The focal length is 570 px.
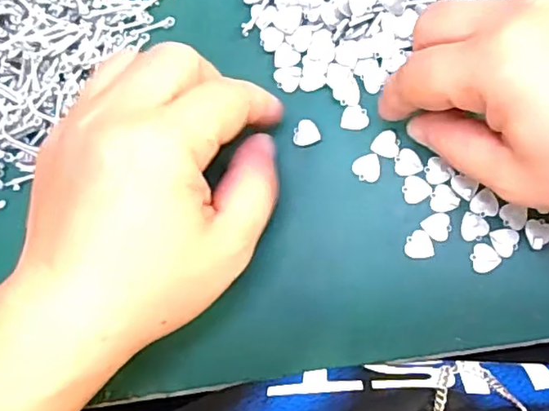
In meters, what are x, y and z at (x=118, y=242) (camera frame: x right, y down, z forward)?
(-0.048, 0.011, 0.188)

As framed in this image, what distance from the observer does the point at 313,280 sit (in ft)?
0.816

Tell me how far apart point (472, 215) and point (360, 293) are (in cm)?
6.0

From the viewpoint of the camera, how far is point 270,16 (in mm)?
259

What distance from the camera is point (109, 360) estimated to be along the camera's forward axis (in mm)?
198

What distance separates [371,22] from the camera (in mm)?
244

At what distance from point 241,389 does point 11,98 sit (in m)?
0.164

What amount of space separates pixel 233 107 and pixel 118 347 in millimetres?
89

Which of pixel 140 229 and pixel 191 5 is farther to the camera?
pixel 191 5

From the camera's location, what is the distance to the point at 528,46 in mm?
159

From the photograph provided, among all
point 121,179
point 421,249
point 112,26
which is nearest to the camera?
point 121,179

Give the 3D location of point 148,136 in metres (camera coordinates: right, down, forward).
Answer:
(-0.040, -0.022, 0.187)

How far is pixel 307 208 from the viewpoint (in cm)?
25.1

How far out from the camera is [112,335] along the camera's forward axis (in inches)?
7.54

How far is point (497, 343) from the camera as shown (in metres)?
0.236

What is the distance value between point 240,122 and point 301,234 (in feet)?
0.209

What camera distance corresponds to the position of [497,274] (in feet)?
0.777

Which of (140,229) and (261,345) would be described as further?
(261,345)

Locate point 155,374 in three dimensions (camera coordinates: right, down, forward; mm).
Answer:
(-49, 71, 254)

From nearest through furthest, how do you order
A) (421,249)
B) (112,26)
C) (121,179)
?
1. (121,179)
2. (421,249)
3. (112,26)

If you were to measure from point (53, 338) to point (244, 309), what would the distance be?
0.082 meters

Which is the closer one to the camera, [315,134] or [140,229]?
[140,229]

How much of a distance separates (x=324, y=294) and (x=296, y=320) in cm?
1.6
